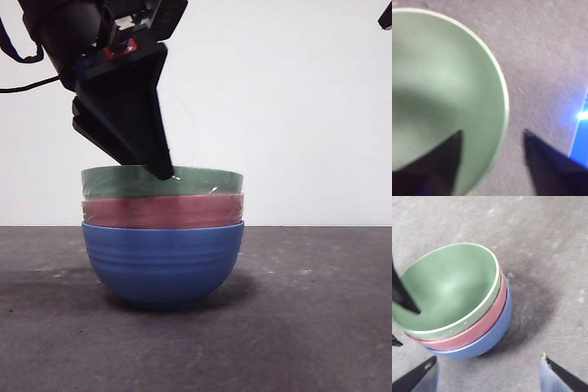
1. Is the gripper lined up with the green bowl located at (453, 286) to within 1 inch? (yes/no)
No
2. Report the depth value at the red bowl located at (488, 317). (Unit: inches)
Roughly 11.6 inches from the viewpoint.
3. gripper pushed 6 inches where it points... still short of the green bowl located at (453, 286)? (yes/no)
Yes
4. Does the ray from the fingers go within 1.2 inches of the red bowl located at (488, 317)? (yes/no)
No
